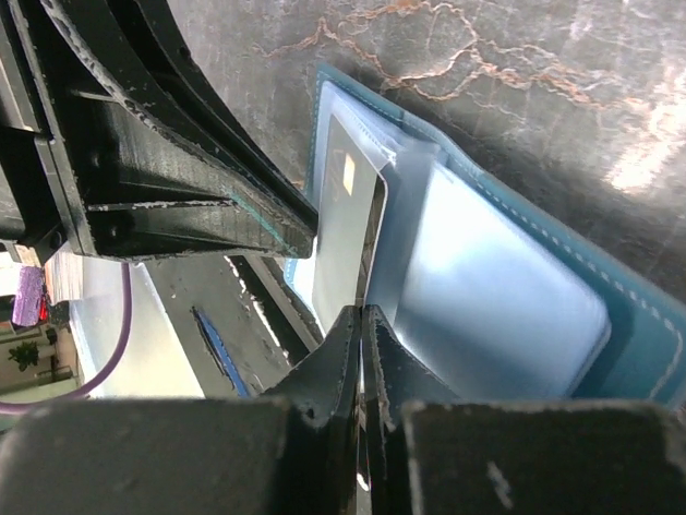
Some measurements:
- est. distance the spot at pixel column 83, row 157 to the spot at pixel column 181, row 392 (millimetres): 275
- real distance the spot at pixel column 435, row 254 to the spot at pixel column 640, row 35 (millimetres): 71
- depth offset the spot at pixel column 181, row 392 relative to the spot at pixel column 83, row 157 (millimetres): 231
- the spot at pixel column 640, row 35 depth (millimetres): 100
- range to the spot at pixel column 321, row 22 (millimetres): 190
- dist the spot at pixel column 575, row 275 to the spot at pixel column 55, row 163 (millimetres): 159
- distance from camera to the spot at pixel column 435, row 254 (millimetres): 135
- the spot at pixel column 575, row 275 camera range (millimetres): 105
